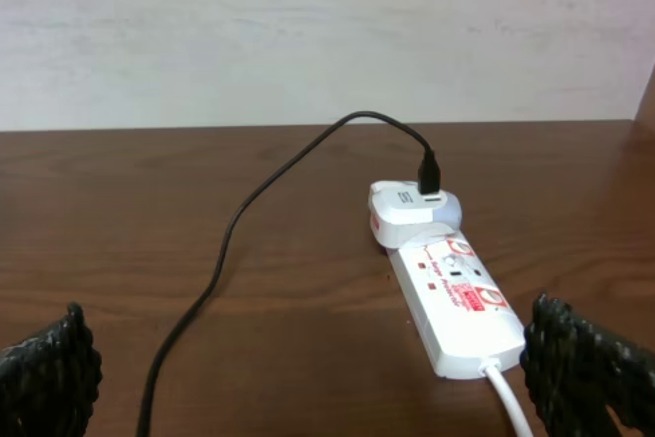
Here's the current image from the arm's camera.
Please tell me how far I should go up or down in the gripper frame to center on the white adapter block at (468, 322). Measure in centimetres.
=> 11.7 cm down
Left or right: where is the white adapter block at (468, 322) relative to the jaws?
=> right
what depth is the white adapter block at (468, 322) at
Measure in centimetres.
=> approx. 27.5 cm
